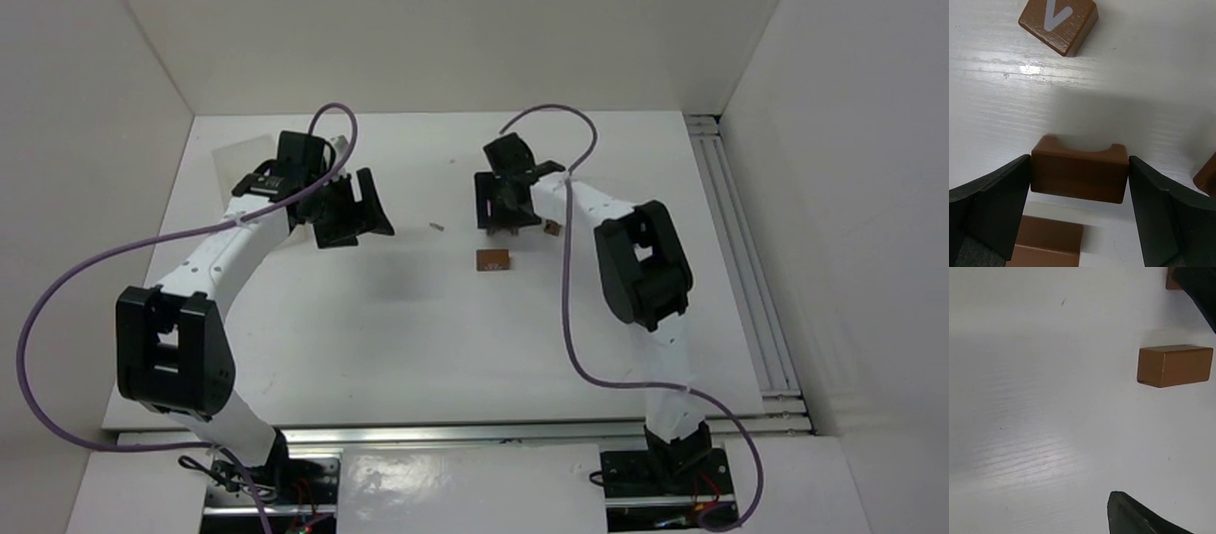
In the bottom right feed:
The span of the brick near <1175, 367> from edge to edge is 3.3 centimeters.
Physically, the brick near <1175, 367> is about 6.6 centimeters in length.
